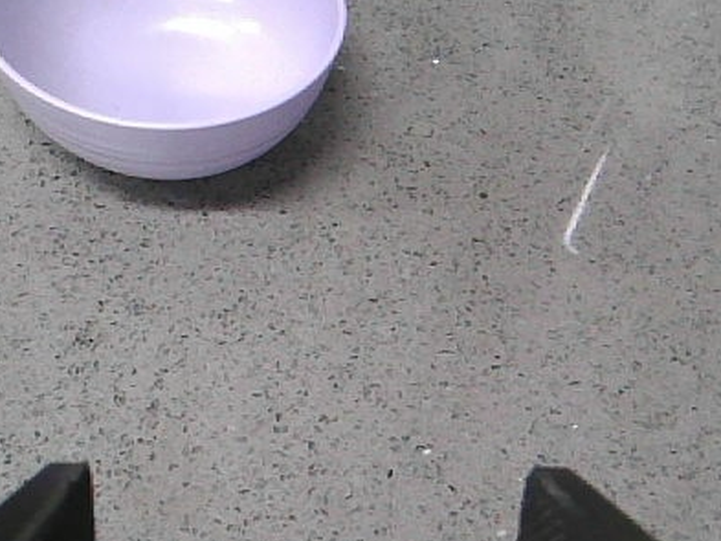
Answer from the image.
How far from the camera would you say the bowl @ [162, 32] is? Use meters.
around 0.388 meters
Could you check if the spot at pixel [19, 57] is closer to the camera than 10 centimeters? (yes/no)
no
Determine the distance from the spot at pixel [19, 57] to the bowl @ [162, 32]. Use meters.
around 0.068 meters
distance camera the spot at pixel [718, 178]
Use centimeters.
around 40.3 centimeters
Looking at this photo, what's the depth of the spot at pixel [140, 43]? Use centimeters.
around 38.3 centimeters
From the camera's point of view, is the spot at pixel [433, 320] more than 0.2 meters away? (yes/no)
yes
